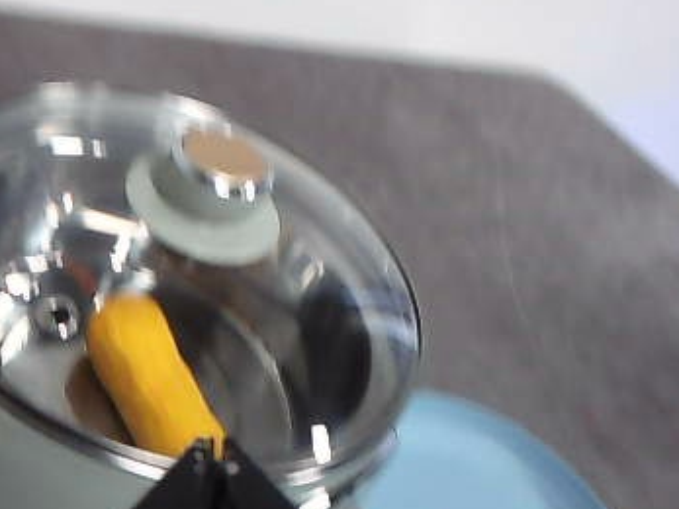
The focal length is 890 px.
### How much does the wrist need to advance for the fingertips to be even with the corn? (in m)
0.26

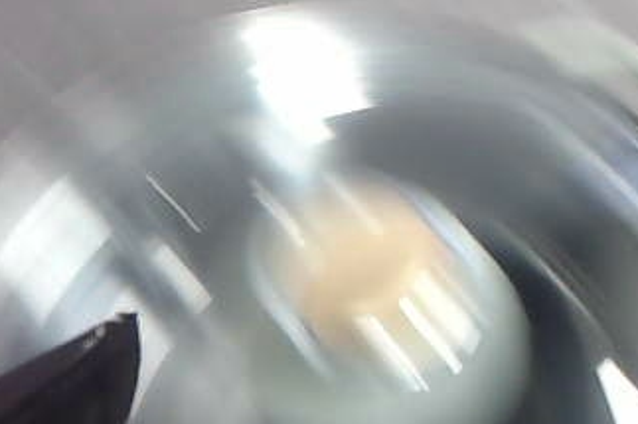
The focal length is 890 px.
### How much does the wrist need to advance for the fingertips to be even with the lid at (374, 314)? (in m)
0.09

